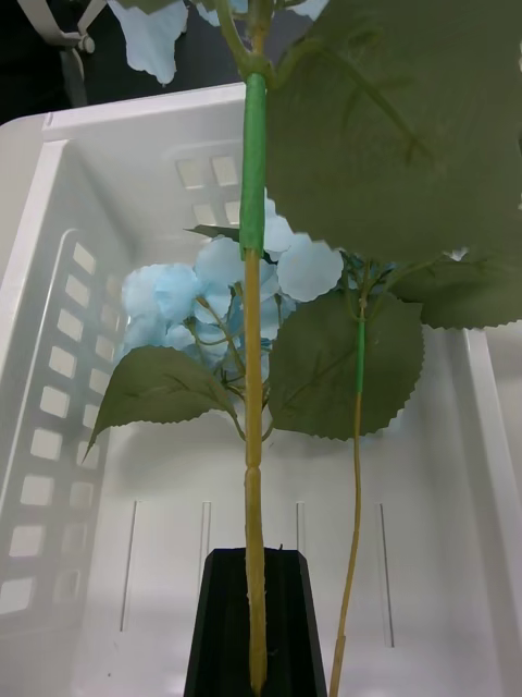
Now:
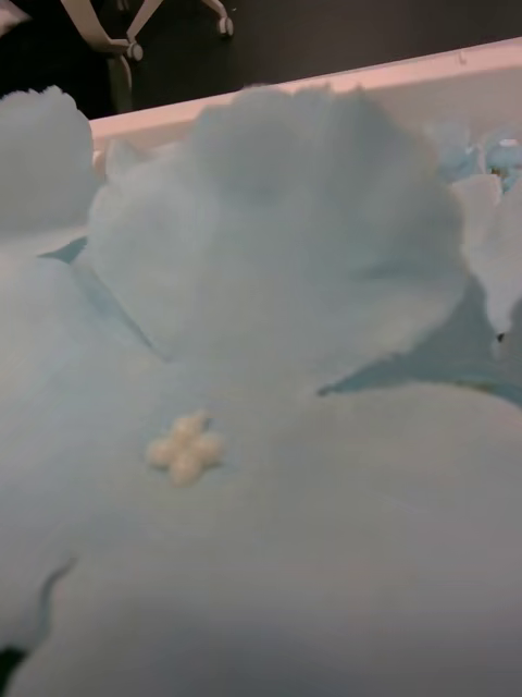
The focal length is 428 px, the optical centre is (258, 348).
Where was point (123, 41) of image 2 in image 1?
[75, 35]
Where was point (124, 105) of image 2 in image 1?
[79, 99]
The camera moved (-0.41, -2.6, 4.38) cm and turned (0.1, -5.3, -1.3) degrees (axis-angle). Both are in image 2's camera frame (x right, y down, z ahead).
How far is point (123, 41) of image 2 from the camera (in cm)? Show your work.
Match in image 1: (75, 35)
Lens distortion: too large to triangulate
Depth ≈ 81.1 cm
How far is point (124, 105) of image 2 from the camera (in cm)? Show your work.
Match in image 1: (79, 99)
Lens distortion: small
Without the rotation = (79, 99) rotated by (-0.1, 5.3, 1.3) degrees = (129, 105)
Parallax in x = 129 − 124 = 5 px, too small to triangulate
Depth ≈ 94.3 cm
